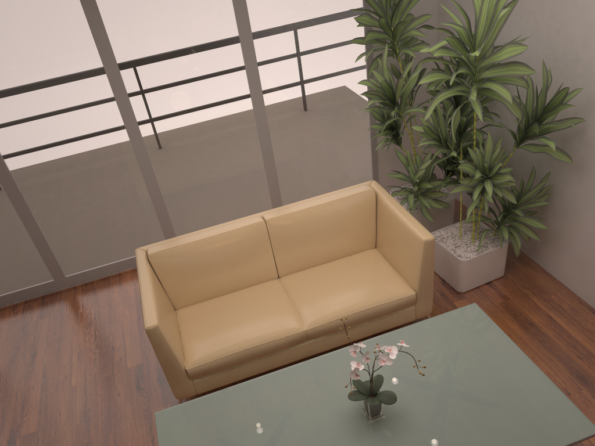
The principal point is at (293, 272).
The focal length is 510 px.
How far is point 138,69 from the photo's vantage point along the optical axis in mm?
3782

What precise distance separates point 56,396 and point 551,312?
3488 millimetres

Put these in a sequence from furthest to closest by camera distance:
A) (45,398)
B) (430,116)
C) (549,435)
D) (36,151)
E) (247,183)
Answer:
(247,183) → (36,151) → (45,398) → (430,116) → (549,435)

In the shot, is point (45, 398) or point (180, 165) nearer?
point (45, 398)

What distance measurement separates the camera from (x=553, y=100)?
9.55 ft

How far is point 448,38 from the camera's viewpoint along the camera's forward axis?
8.77 ft

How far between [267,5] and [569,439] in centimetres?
343

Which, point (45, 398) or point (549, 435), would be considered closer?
point (549, 435)

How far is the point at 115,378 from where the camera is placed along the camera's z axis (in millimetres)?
3636

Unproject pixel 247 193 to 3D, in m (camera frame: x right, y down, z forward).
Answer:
(-0.41, -0.72, 4.62)

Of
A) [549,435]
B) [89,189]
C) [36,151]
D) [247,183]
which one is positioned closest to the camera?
[549,435]

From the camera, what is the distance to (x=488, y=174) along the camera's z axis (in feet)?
10.3

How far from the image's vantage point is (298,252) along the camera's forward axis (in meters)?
3.57

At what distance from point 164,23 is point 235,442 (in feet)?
9.65

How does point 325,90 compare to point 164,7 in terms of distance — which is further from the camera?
point 325,90

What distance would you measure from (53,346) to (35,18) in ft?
7.71

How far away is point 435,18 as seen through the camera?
14.0 ft

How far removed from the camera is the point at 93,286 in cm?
456

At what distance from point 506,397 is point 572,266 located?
65.3 inches

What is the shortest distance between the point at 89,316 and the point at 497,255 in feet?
10.7

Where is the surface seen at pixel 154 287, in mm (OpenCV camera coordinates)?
(-853, 88, 3137)

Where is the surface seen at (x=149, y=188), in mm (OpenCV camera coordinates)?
(-1209, -708, 4305)

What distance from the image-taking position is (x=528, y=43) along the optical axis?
3364mm
